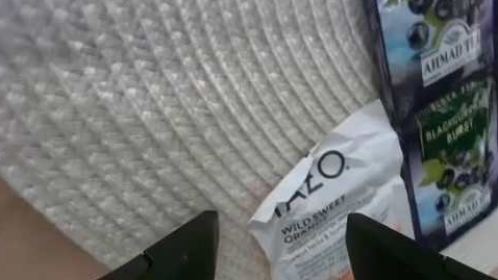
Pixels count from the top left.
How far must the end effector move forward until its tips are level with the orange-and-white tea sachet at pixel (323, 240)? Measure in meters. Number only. 0.020
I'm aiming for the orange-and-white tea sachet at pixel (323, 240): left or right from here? right
